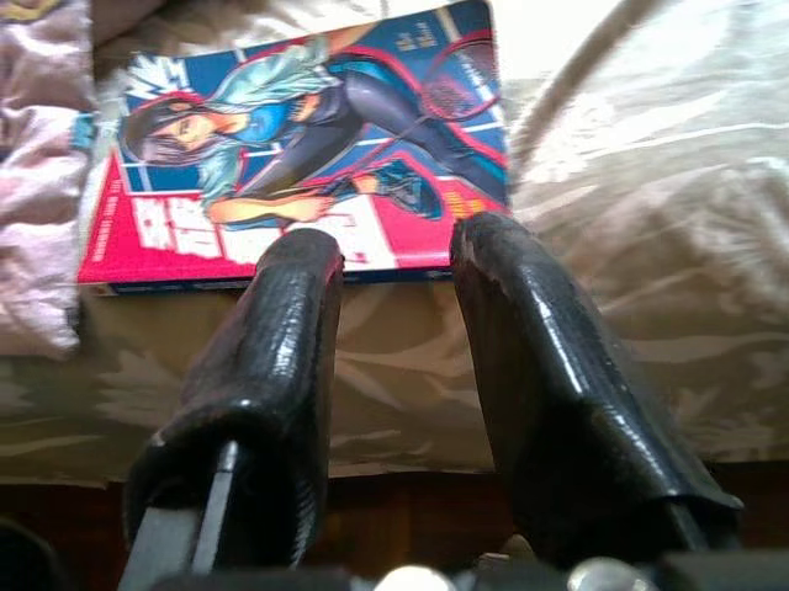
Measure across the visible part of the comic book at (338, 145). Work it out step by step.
Physical size: about 21.2 cm
Opposite edges: (110, 158), (502, 136)
Size in pixels = sqrt((502 - 110)^2 + (158 - 136)^2) = 393 px
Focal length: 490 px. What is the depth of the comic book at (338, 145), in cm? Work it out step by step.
Distance from the camera = focal length * physical size / size in pixels = 490 * 21.2 / 393 = 26.4 cm
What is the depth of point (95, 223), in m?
0.255
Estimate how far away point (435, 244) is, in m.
0.225
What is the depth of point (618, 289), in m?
0.229
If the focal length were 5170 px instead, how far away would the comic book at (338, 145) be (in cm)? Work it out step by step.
Distance from the camera = focal length * physical size / size in pixels = 5170 * 21.2 / 393 = 278.9 cm
